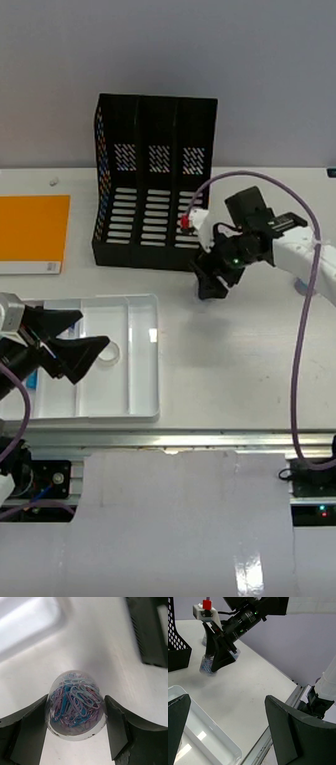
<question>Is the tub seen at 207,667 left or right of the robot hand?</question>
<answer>Left.</answer>
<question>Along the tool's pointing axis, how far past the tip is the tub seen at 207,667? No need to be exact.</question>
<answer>9 inches.</answer>
